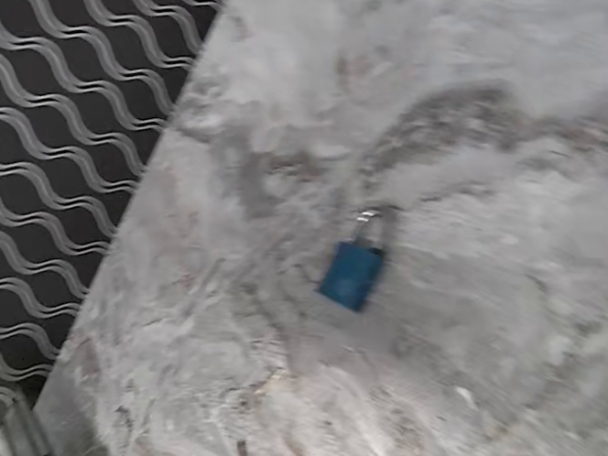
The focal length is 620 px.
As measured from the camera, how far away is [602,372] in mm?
257

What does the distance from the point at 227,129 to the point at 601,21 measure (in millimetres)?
353

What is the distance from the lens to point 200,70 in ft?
2.361

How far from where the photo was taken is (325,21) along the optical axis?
21.69 inches

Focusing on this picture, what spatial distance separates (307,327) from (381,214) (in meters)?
0.084

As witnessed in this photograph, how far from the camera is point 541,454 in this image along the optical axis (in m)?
0.259

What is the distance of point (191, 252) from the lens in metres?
0.560

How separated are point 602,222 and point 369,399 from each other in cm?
14.5

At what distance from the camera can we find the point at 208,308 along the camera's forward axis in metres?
0.501

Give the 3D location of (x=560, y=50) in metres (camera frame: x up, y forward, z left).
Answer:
(0.087, 0.349, -0.137)

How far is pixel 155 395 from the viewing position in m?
0.505

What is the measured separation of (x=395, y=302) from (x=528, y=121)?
116 millimetres

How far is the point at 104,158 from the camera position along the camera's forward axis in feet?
2.488

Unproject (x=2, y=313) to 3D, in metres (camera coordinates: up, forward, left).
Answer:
(-0.098, 0.712, 0.361)

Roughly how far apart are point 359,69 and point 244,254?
0.159m

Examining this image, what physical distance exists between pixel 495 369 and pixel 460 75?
7.23 inches

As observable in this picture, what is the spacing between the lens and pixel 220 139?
608 millimetres

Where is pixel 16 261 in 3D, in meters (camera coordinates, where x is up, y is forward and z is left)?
(-0.040, 0.714, 0.341)
